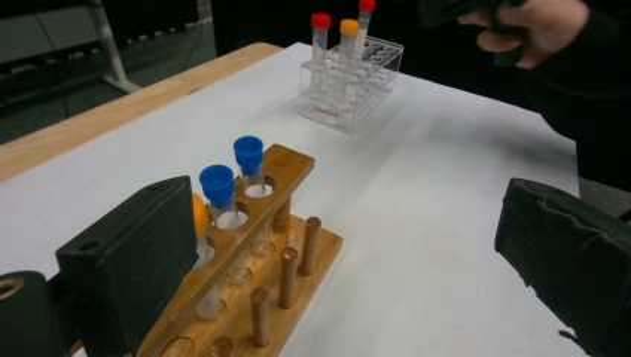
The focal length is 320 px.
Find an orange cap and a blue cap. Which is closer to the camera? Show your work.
Orange cap: at (348, 26), depth ≈ 37.3 cm
Blue cap: at (216, 176), depth ≈ 16.0 cm
Compare the depths: 16.0 < 37.3
Closer to the camera: blue cap
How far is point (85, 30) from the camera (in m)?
1.47
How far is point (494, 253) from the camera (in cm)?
29.0
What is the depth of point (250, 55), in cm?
63.3
